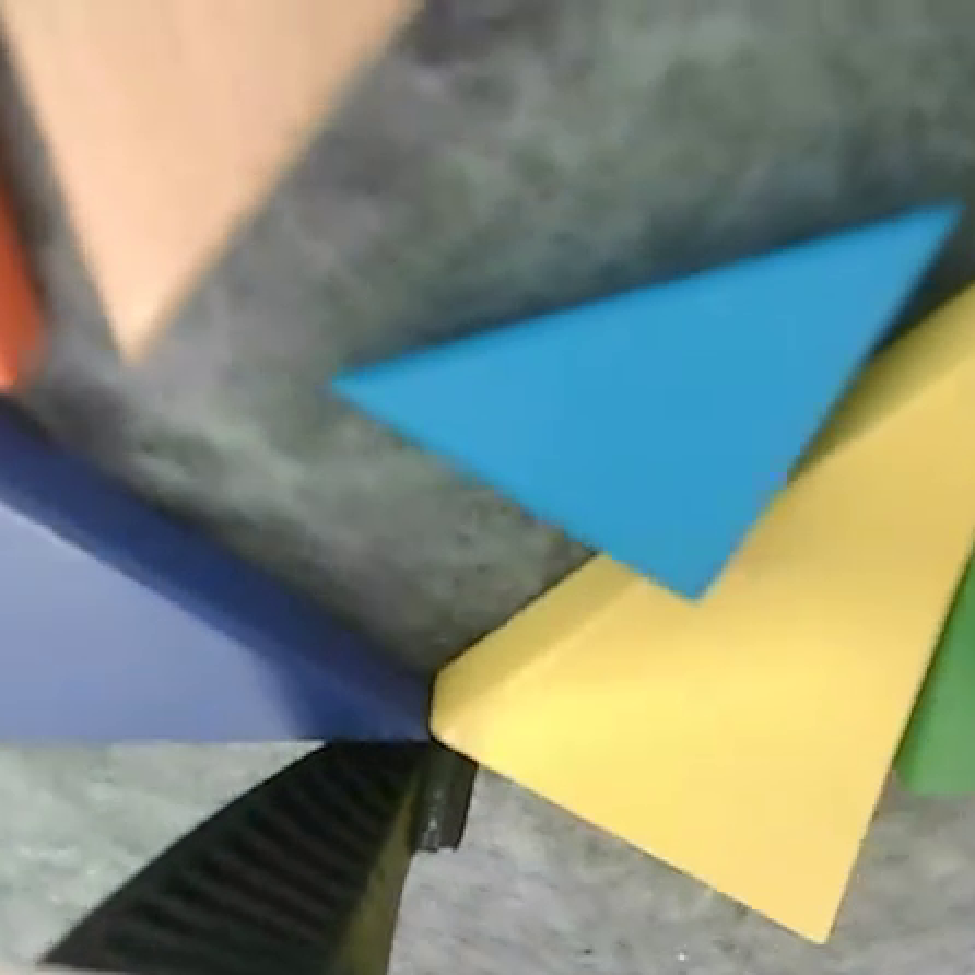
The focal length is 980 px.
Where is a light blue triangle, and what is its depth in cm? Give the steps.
Pixel: (661, 414)
Edge pixels: (642, 288), (720, 569)
Size in the image = √((720 - 642)² + (569 - 288)²) = 292 px
Actual size ≈ 2.5 cm
Depth = focal length × actual size / size in the image = 980 × 2.5 / 292 = 8.4 cm
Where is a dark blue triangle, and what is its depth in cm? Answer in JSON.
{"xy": [47, 589], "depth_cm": 9.1}
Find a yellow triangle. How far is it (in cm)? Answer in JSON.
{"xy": [770, 702], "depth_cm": 9.8}
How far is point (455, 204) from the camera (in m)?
0.07
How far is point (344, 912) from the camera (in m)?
0.09
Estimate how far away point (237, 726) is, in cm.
10.2
